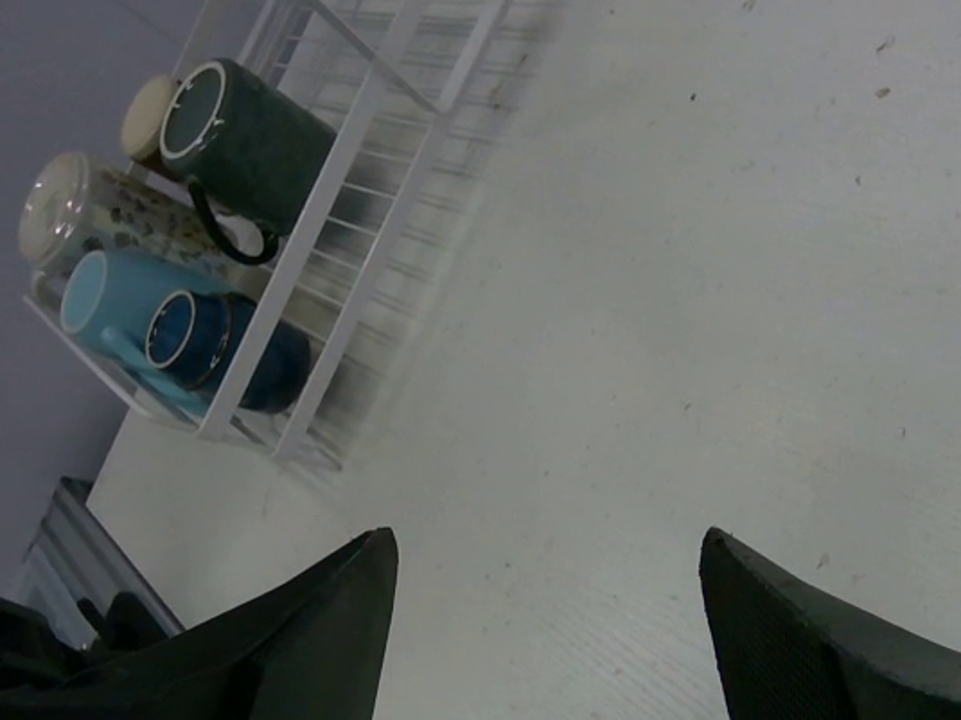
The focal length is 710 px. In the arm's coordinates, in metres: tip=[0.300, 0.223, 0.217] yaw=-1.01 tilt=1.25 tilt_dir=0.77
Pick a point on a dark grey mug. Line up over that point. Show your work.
Dark grey mug: at (243, 144)
Spot straight below the gripper: (796, 601)
Gap right in the image ≈ -0.284 m
Gap up in the image ≈ 0.291 m
Image right, in the arm's axes = (cos(yaw), sin(yaw)) = (cos(-1.01), sin(-1.01)) = (0.532, -0.847)
Image up, in the arm's axes = (-sin(yaw), cos(yaw)) = (0.847, 0.532)
Move = gap right · image right + gap up · image up = -0.284 · (0.532, -0.847) + 0.291 · (0.847, 0.532) = (0.095, 0.395) m
Goal = tip + move = (0.300, 0.223) + (0.095, 0.395) = (0.395, 0.618) m
Distance to move = √(0.095² + 0.395²) = 0.406 m
Lined up before the move (within 0.02 m)? 0.406 ≥ 0.02, so no
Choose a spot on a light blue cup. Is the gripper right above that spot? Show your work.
Light blue cup: at (115, 291)
Spot straight below the gripper: (796, 601)
Gap right in the image ≈ -0.352 m
Gap up in the image ≈ 0.193 m
Image right, in the arm's axes = (cos(yaw), sin(yaw)) = (cos(-1.01), sin(-1.01)) = (0.532, -0.847)
Image up, in the arm's axes = (-sin(yaw), cos(yaw)) = (0.847, 0.532)
Move = gap right · image right + gap up · image up = -0.352 · (0.532, -0.847) + 0.193 · (0.847, 0.532) = (-0.024, 0.401) m
Goal = tip + move = (0.300, 0.223) + (-0.024, 0.401) = (0.276, 0.624) m
Distance to move = √((-0.024)² + 0.401²) = 0.402 m
Lined up (within 0.02 m)? 0.402 ≥ 0.02, so no
